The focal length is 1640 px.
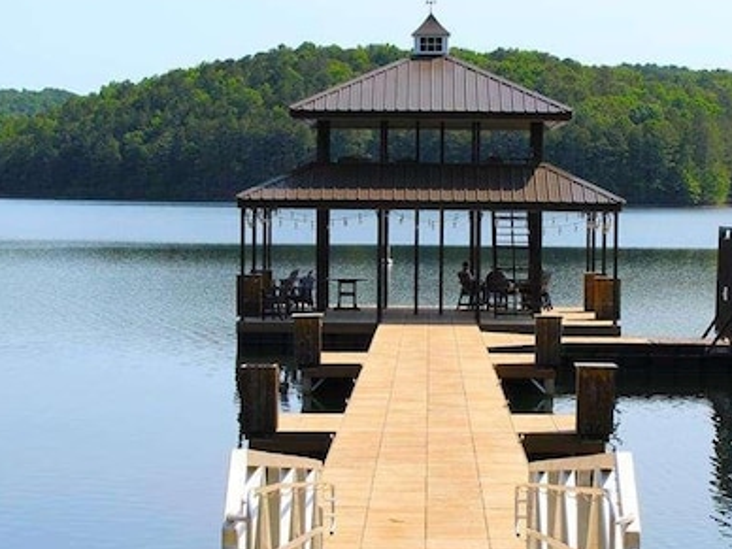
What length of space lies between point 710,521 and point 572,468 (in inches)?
316

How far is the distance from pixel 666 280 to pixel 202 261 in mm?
17272

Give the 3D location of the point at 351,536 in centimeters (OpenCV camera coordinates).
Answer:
(-11, 213, 1340)

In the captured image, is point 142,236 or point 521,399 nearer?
point 521,399

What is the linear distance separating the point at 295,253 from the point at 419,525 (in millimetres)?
50165

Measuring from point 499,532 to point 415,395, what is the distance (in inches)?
300

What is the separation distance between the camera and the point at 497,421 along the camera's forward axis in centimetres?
1908

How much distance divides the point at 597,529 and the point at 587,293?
23382 mm

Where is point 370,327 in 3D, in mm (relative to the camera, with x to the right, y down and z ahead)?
(86, 953, 29631)

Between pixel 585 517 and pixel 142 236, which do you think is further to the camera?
pixel 142 236

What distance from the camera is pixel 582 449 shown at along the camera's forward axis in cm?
1832

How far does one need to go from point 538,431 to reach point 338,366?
22.5 feet

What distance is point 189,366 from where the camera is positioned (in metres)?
30.5

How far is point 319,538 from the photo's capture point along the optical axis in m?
11.9

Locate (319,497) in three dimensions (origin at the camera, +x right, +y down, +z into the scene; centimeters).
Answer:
(-34, 162, 1202)

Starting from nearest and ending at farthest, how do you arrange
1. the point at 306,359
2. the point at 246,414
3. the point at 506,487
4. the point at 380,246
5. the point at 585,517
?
the point at 585,517 < the point at 506,487 < the point at 246,414 < the point at 306,359 < the point at 380,246

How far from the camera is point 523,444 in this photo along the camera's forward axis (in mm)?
18728

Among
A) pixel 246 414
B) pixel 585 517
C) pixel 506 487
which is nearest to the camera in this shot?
pixel 585 517

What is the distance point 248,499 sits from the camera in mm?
9001

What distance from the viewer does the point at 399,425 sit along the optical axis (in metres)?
18.8

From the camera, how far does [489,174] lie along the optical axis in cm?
3143

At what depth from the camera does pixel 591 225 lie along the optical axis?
31963 mm

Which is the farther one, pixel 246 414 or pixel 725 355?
pixel 725 355
